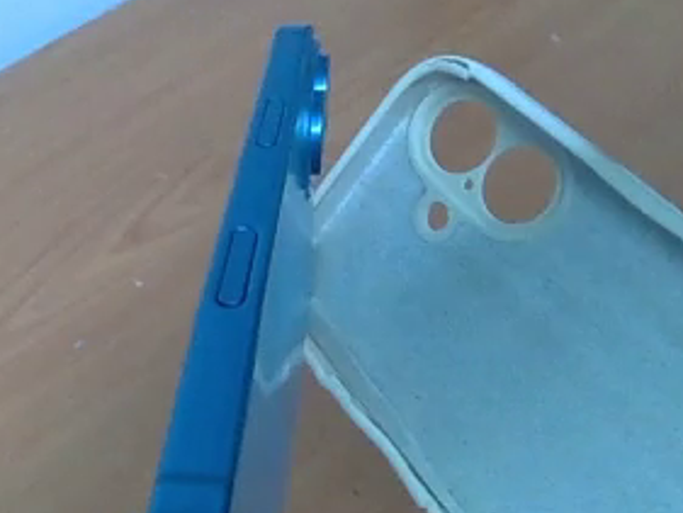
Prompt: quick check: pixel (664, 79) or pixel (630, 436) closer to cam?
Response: Pixel (630, 436)

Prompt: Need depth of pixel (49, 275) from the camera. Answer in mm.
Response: 381 mm

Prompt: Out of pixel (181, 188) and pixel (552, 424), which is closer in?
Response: Pixel (552, 424)

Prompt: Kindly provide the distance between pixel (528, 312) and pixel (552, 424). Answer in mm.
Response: 24 mm

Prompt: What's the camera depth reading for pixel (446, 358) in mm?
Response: 216 mm

